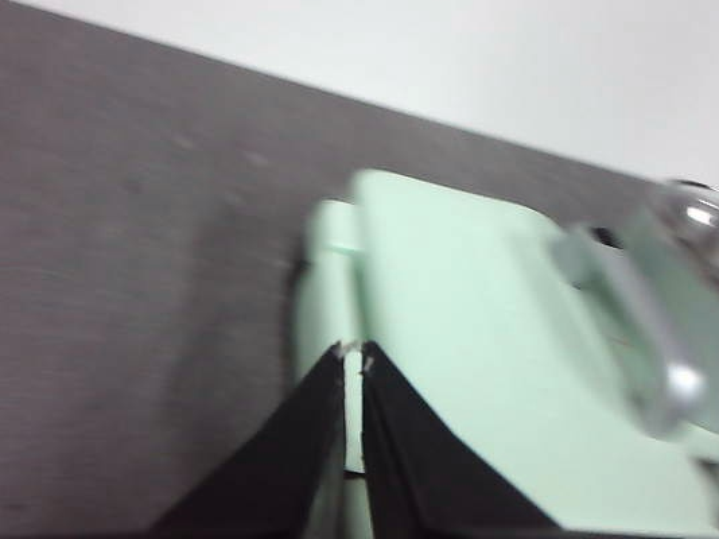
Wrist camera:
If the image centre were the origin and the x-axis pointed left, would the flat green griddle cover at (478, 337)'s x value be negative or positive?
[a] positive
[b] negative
[b]
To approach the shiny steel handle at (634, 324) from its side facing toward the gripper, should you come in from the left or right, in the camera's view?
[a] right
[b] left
[b]
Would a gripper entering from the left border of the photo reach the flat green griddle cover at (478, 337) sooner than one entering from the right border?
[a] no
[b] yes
[a]
